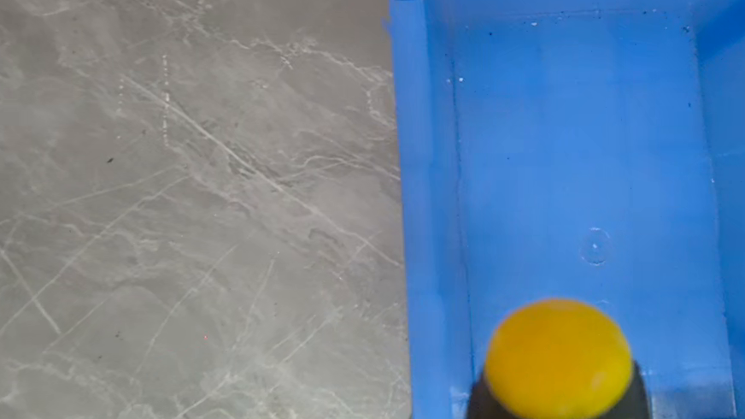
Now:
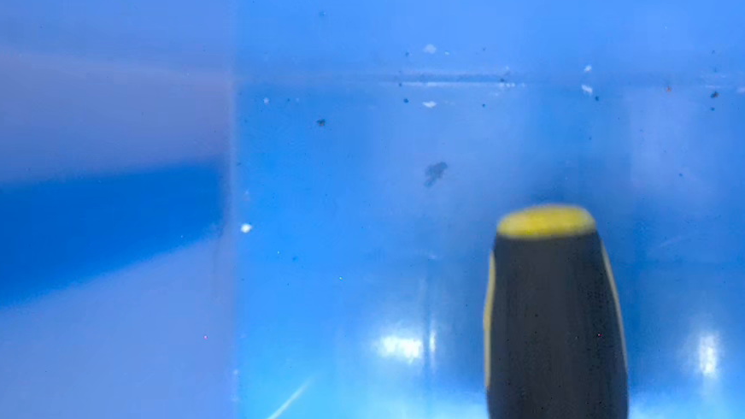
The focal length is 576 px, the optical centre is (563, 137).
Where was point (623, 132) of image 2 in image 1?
[612, 30]
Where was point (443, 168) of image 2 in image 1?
[541, 49]
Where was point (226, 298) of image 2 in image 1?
[456, 108]
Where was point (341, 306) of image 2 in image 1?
[503, 111]
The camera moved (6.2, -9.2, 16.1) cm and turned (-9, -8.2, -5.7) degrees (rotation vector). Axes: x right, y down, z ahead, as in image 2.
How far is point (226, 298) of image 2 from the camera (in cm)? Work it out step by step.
Match in image 1: (456, 108)
Lens distortion: small, but non-square pixels can throw off triangulation
Depth by eye ≈ 12.0 cm
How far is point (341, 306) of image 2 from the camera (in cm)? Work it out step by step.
Match in image 1: (503, 111)
Lens distortion: small, but non-square pixels can throw off triangulation
Depth by eye ≈ 12.4 cm
